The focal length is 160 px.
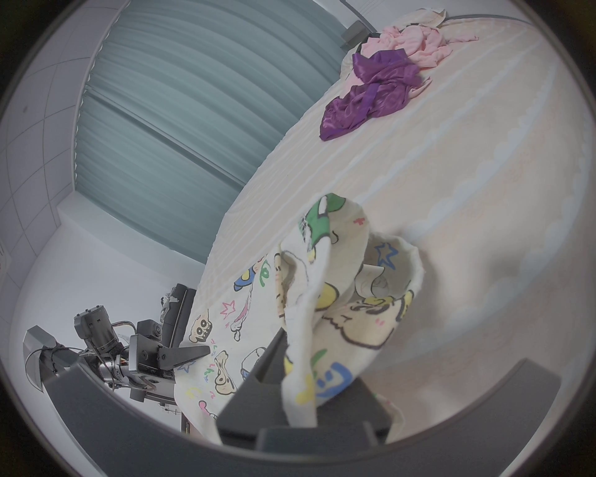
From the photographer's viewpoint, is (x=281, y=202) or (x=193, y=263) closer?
(x=281, y=202)

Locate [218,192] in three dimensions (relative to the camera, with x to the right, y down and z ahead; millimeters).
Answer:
(-835, -496, 1567)

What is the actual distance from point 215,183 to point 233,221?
96.3 cm

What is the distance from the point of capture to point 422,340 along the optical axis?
0.075m

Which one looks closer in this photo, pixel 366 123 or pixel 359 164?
pixel 359 164

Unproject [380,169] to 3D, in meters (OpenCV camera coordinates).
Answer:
(0.101, -0.085, 0.174)

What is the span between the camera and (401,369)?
0.244 feet

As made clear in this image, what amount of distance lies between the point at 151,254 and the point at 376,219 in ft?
8.936

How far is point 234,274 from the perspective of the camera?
40.6cm

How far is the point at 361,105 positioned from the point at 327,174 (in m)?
0.149

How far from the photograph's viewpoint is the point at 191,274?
2129 mm

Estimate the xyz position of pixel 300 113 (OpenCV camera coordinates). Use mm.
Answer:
(22, -1059, 1145)

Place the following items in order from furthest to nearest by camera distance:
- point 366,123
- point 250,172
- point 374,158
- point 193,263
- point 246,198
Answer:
1. point 193,263
2. point 250,172
3. point 246,198
4. point 366,123
5. point 374,158

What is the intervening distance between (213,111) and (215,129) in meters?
0.161

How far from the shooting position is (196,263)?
227.3 cm

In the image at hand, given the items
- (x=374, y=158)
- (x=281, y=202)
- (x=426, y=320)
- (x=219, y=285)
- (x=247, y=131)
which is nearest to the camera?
(x=426, y=320)

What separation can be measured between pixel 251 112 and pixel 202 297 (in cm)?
140.2

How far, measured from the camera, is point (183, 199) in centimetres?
156.1

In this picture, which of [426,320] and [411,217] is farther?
[411,217]

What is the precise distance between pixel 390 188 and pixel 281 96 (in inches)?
56.59

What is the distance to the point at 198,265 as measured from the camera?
7.479 ft

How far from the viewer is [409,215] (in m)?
0.122

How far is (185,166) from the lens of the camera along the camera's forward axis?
1329mm
